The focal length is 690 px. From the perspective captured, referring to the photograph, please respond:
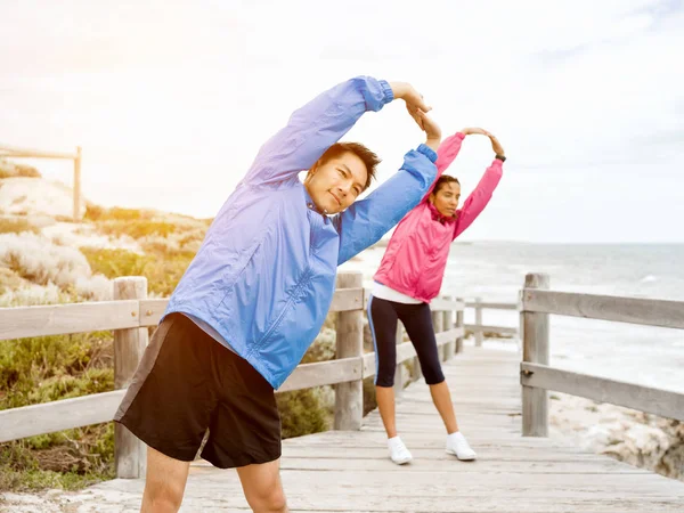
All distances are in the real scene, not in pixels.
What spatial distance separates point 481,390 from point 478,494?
16.6 feet

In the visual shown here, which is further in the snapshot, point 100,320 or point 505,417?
point 505,417

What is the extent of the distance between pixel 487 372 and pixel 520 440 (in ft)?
18.8

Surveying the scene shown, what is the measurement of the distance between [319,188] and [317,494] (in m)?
2.09

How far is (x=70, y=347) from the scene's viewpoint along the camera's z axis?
19.1ft

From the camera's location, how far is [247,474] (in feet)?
6.59

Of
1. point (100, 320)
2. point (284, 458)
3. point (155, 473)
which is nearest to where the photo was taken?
point (155, 473)

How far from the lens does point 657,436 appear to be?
318 inches

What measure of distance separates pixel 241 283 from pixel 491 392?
23.3 ft

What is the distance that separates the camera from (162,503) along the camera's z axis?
6.27ft

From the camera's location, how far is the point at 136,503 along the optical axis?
3.41 metres

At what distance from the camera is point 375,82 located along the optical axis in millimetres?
2121

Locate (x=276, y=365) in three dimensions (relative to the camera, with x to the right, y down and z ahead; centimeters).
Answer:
(-19, 31, 198)

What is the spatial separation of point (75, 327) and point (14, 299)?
3.55 meters

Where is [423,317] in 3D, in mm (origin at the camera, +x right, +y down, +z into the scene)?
(504, 377, 4293)

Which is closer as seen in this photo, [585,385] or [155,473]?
[155,473]

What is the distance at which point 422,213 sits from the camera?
419cm

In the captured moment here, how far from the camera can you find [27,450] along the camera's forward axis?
14.6ft

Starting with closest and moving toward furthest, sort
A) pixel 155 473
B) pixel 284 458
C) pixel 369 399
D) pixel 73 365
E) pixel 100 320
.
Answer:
pixel 155 473
pixel 100 320
pixel 284 458
pixel 73 365
pixel 369 399

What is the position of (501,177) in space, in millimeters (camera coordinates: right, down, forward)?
(963, -480, 4203)

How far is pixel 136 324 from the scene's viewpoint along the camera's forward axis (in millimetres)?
3859

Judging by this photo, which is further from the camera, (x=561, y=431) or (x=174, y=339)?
(x=561, y=431)

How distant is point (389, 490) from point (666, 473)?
573 centimetres
